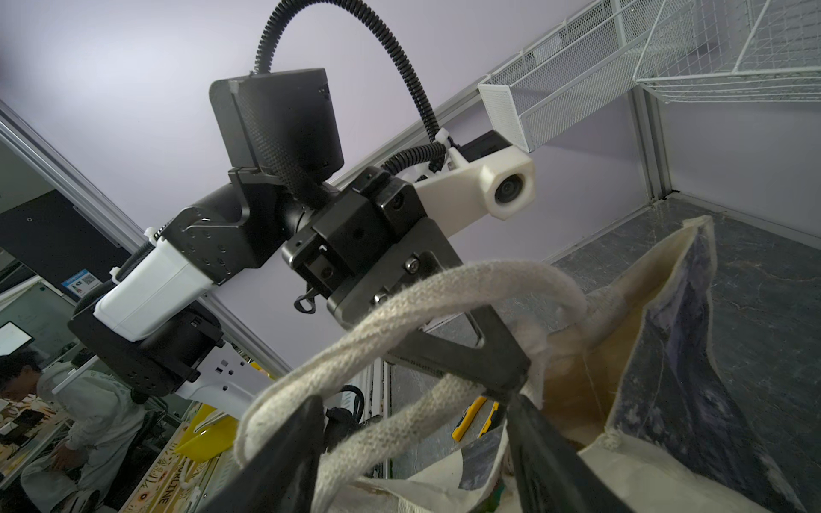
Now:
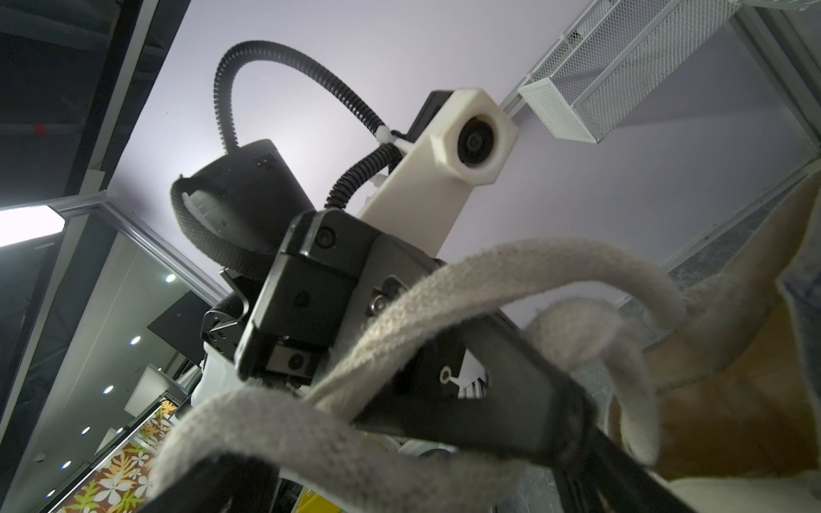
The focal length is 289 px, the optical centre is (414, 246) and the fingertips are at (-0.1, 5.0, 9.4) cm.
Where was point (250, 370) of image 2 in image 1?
[297, 265]
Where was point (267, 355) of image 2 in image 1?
[311, 259]
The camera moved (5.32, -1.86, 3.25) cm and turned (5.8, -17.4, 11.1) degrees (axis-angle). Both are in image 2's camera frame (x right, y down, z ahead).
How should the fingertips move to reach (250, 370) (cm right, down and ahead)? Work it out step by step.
Same point in image 1: (297, 265)
Lens distortion: small
Corrected for the turn = (297, 265) rotated by (-5.8, 17.4, -11.1) degrees = (397, 305)
Parallax in x = 397 - 250 = 147 px
Pixels from centre = 397 - 414 = -17 px
Depth = (focal length · move right - pixels from centre · move ahead) / parallax = (289 · 5.32 - (-17) · 3.25) / 147 = (1537.48 - (-55.25)) / 147 = 1592.73 / 147 = 10.8 cm
Right of the camera ≈ -6.1 cm
Down from the camera ≈ 4.4 cm
Offset = (right, down, depth) - fingertips = (-6.1, 4.4, 10.8) - (-0.1, 5.0, 9.4) = (-6.0, -0.6, 1.4) cm
Between the fingers? no
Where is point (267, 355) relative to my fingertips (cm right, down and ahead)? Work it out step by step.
Same point in image 1: (311, 259)
Lens distortion: small
Corrected for the turn = (311, 259) rotated by (-5.8, 17.4, -11.1) degrees = (409, 298)
Parallax in x = 409 - 267 = 142 px
Pixels from centre = 409 - 414 = -5 px
Depth = (focal length · move right - pixels from centre · move ahead) / parallax = (289 · 5.32 - (-5) · 3.25) / 142 = (1537.48 - (-16.25)) / 142 = 1553.73 / 142 = 10.9 cm
Right of the camera ≈ -5.6 cm
Down from the camera ≈ 3.9 cm
Offset = (right, down, depth) - fingertips = (-5.6, 3.9, 10.9) - (-0.1, 5.0, 9.4) = (-5.5, -1.1, 1.5) cm
Between the fingers? no
